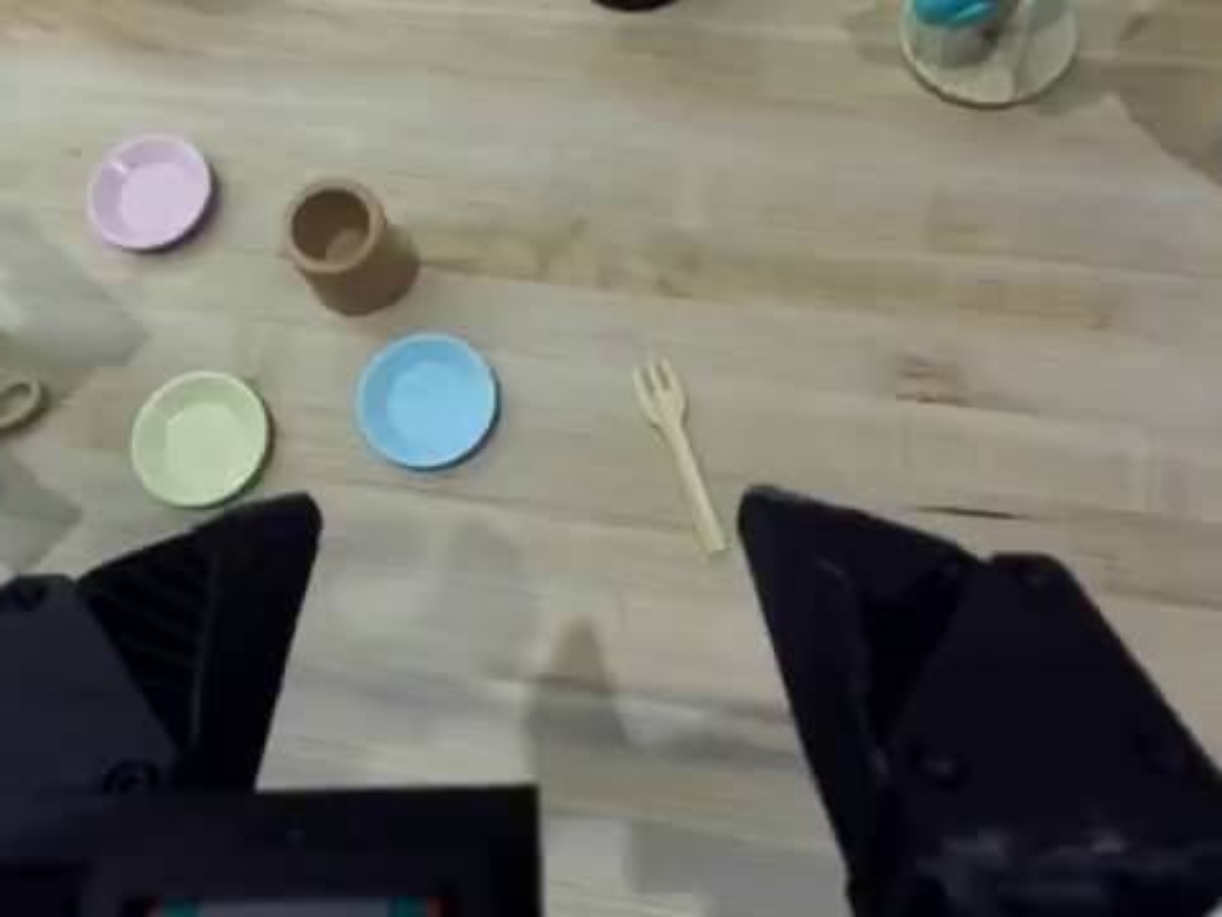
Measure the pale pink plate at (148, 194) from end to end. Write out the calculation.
True span ≈ 8.0 cm
Edge pixels: (90, 192), (212, 192)
Apparent span = 212 - 90 = 122 px
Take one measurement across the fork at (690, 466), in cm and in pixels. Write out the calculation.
True span ≈ 11.3 cm
Edge pixels: (646, 361), (726, 549)
Apparent span = √((726 - 646)² + (549 - 361)²) = 204 px
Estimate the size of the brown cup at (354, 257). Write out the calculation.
True span ≈ 7.8 cm
Edge pixels: (298, 195), (394, 300)
Apparent span = √((394 - 298)² + (300 - 195)²) = 142 px
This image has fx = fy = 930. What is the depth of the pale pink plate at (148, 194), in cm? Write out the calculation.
Distance = focal length × true span / apparent span = 930 × 8.0 / 122 = 61.0 cm
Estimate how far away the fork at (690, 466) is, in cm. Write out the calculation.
Distance = focal length × true span / apparent span = 930 × 11.3 / 204 = 51.5 cm
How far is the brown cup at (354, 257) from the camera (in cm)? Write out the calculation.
Distance = focal length × true span / apparent span = 930 × 7.8 / 142 = 51.1 cm
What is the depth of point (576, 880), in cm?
45.9
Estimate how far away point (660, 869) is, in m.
0.456
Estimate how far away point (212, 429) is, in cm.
53.8
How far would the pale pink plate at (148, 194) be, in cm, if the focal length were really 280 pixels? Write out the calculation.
Distance = focal length × true span / apparent span = 280 × 8.0 / 122 = 18.4 cm
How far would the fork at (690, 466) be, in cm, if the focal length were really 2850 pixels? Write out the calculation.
Distance = focal length × true span / apparent span = 2850 × 11.3 / 204 = 157.9 cm
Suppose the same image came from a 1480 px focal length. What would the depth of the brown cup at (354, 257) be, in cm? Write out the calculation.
Distance = focal length × true span / apparent span = 1480 × 7.8 / 142 = 81.3 cm
